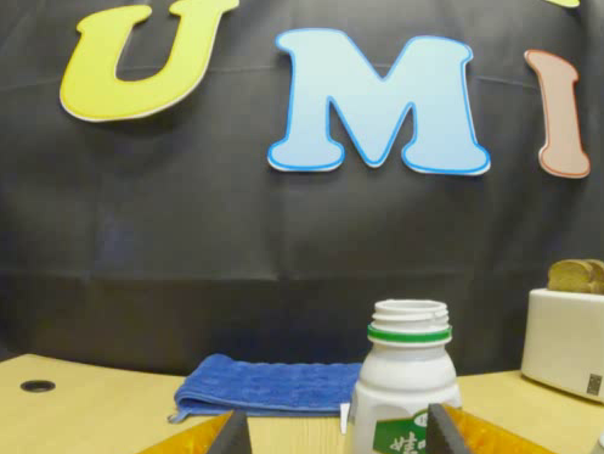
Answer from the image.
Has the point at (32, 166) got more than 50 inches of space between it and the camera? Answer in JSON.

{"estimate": false}

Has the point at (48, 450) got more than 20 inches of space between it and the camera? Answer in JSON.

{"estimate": false}

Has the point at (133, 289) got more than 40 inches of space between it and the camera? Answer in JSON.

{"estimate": false}

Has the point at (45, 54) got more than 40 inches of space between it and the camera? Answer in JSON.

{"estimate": false}

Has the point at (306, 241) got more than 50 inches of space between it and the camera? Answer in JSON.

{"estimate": false}

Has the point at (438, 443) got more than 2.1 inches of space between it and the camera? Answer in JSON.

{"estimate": true}

